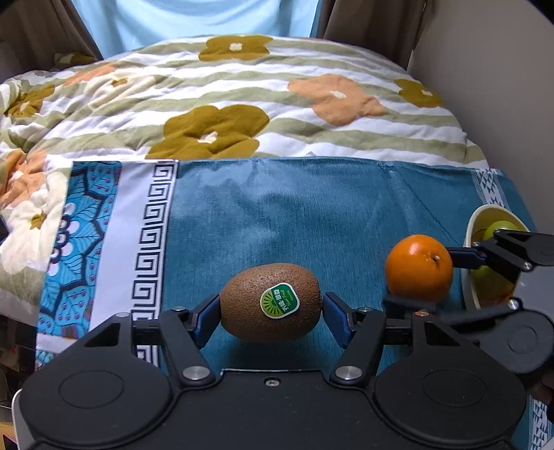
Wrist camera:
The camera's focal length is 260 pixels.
### After spinning the image half a turn, is the white bowl seen at 485,214 on the right-hand side?
(1) no
(2) yes
1

### If you stood in front of the camera facing into its lens, which hand would be on the side of the white bowl seen at 485,214: right or left?
(1) left
(2) right
1

